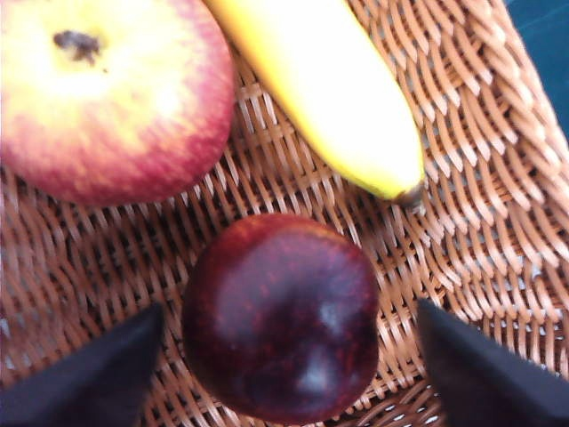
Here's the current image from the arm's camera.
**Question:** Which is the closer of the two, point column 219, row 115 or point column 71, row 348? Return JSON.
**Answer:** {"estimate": "point column 219, row 115"}

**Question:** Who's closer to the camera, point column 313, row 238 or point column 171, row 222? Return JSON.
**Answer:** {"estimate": "point column 313, row 238"}

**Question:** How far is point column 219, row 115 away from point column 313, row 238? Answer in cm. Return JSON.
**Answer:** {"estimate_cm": 4}

